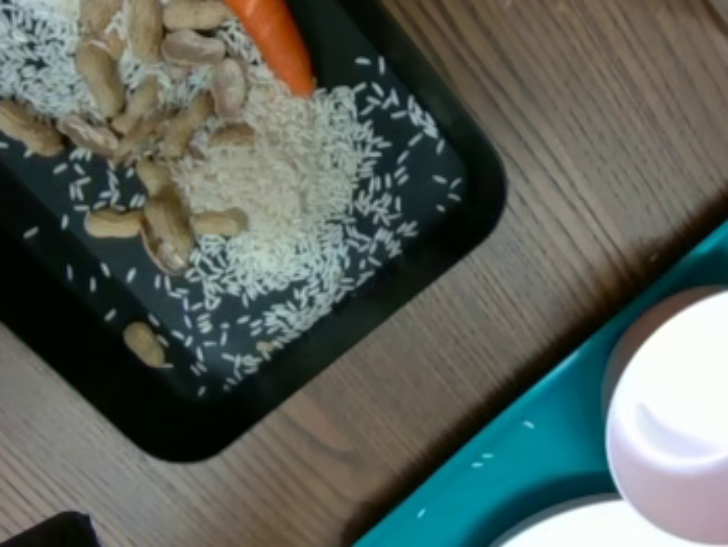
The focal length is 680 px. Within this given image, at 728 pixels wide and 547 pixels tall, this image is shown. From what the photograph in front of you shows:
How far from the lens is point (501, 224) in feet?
0.978

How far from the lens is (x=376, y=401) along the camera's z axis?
32.0 cm

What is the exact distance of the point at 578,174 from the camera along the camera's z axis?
29.2 centimetres

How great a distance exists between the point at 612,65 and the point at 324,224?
0.455 ft

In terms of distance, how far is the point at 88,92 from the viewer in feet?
0.932

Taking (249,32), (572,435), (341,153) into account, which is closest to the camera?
(249,32)

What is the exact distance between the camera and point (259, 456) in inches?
12.91

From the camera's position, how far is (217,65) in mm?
278

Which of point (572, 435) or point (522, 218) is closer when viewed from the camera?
point (522, 218)

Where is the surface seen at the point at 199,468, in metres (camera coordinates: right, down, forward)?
(-0.079, 0.094, 0.330)

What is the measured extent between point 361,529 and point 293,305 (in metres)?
0.123

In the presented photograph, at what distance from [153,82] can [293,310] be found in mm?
108

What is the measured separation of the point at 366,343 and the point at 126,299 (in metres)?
0.107

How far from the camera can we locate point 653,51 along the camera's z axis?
0.914 ft

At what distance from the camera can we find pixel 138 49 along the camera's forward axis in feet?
0.908

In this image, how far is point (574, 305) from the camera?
0.306 meters

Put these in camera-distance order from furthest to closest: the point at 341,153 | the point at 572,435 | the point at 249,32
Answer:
1. the point at 572,435
2. the point at 341,153
3. the point at 249,32

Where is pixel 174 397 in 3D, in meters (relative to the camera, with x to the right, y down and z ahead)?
(-0.085, 0.057, 0.313)

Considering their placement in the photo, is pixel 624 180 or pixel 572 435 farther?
pixel 572 435

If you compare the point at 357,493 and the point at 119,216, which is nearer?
the point at 119,216

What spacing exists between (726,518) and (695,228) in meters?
0.133

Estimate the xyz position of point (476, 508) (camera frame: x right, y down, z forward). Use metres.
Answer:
(0.057, 0.118, 0.330)

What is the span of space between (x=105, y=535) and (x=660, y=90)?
13.10 inches
